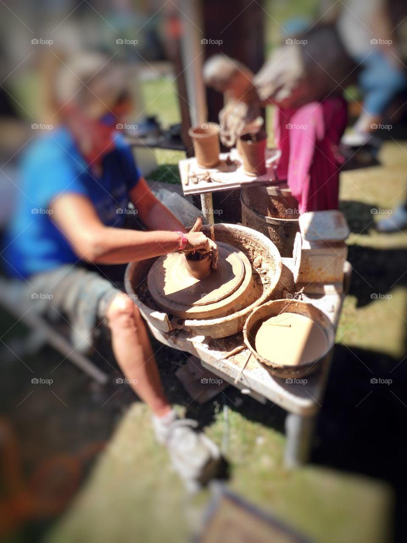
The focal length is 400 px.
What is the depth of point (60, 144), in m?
0.927
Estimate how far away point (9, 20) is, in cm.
86.3
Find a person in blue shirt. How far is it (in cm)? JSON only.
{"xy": [97, 235], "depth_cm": 97.2}
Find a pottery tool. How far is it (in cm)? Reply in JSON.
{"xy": [243, 368], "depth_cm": 117.6}
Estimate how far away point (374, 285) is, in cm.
180.2
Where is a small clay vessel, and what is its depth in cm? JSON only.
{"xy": [253, 153], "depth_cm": 152.9}
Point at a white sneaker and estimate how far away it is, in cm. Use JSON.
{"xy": [188, 449], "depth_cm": 112.1}
